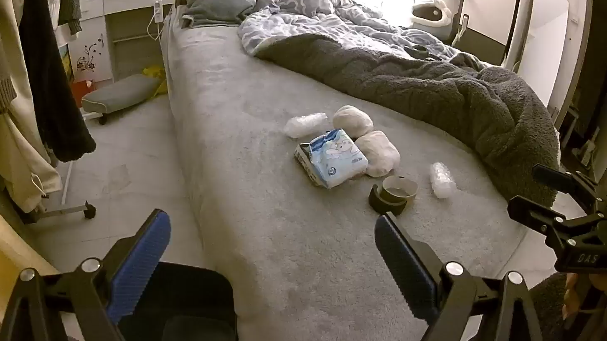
The blue-white tissue pack is approximately 0.072 m in width.
Seen from the camera, the blue-white tissue pack lies at a depth of 0.302 m.
